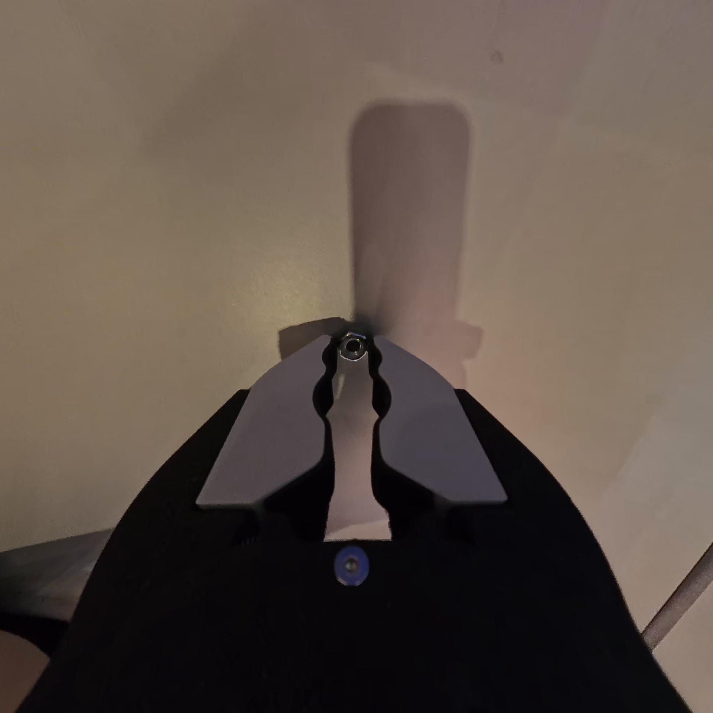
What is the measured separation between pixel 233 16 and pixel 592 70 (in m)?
0.14

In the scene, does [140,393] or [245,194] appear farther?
[140,393]

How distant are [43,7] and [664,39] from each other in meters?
0.22

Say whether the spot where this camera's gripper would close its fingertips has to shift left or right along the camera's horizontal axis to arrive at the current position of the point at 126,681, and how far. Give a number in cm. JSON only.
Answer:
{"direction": "left", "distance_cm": 2.9}

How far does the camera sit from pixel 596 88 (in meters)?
0.12

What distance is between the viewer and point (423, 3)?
10.6cm

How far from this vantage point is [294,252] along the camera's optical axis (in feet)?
0.43

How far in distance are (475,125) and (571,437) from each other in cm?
16.8

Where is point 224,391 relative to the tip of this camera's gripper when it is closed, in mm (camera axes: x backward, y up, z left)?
(-7, -25, 66)

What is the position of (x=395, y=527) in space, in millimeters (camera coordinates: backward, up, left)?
(-184, -105, -24)

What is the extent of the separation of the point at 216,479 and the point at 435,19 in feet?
0.55

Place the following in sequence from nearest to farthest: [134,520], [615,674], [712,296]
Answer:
[615,674], [134,520], [712,296]

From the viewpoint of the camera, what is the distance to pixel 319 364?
0.355ft

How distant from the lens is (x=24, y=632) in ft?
0.63

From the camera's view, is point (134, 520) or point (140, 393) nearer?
point (134, 520)

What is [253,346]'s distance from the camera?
145mm

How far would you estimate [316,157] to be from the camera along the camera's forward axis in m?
0.12

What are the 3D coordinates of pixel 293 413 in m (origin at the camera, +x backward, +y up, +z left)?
(-0.087, -0.017, 0.018)

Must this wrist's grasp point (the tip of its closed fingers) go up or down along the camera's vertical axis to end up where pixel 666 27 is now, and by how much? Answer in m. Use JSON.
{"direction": "up", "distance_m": 0.117}

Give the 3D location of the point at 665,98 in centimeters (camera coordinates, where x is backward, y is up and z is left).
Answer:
(-11.9, 10.3, -12.3)

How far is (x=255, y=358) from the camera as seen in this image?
0.15m

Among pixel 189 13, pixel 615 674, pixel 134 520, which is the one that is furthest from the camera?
pixel 189 13

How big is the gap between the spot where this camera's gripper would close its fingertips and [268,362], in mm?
43

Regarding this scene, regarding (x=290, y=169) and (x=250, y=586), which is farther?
(x=290, y=169)

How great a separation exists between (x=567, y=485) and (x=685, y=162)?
0.17 meters

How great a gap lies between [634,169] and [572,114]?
0.121 ft

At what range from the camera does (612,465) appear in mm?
181
